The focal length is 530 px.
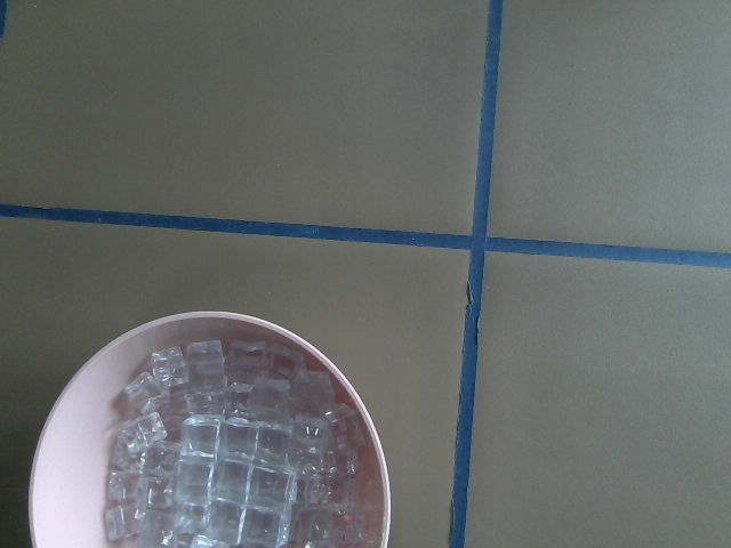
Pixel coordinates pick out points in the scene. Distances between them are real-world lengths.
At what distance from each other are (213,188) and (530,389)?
276 mm

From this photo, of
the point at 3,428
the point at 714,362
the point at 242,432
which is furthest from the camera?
the point at 3,428

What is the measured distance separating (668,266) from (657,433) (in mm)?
114

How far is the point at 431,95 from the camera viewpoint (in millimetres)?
394

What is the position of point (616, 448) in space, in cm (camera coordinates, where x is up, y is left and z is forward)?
(-11.9, -16.9, 35.7)

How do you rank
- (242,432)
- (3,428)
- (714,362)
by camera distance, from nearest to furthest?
1. (242,432)
2. (714,362)
3. (3,428)

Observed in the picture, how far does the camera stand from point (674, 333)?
0.36 metres

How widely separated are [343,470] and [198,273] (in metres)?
0.18

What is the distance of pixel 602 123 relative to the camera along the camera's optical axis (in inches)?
14.91

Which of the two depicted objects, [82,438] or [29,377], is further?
[29,377]

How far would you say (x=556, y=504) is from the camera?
0.36 m

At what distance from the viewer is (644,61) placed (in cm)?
38.0

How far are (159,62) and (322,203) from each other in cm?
17.7

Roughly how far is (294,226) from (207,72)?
14.3cm

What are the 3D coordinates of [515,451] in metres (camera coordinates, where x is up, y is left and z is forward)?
(-0.124, -0.102, 0.364)

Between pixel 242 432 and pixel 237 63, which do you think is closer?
pixel 242 432

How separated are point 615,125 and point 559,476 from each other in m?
0.25

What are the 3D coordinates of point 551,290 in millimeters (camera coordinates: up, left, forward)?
(-13, -129, 372)

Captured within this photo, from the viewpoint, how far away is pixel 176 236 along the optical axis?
40.4 centimetres

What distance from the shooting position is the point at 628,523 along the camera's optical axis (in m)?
0.35

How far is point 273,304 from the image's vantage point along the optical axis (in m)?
0.39

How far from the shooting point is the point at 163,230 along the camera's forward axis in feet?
1.33
